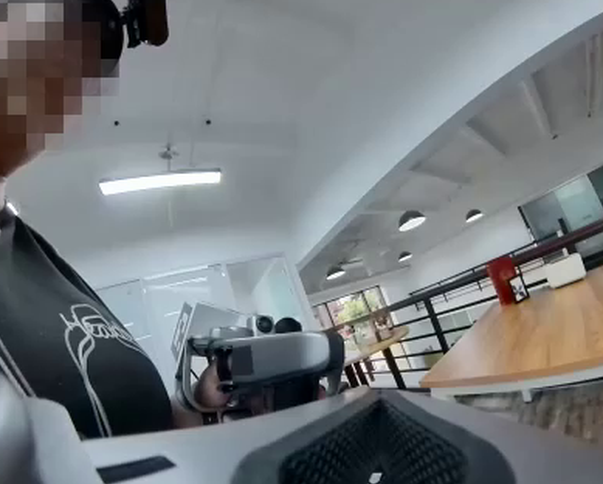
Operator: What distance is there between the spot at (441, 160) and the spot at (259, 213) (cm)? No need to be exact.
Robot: That's roughly 470 cm.
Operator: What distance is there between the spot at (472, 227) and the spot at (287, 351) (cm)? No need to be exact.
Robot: That's roughly 898 cm.
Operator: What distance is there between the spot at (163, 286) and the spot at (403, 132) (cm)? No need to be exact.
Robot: That's roughly 384 cm.
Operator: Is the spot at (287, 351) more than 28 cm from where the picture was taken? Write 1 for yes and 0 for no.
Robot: 0
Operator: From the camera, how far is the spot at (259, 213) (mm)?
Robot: That's 4597 mm.
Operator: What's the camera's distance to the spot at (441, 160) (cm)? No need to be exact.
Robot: About 536 cm.
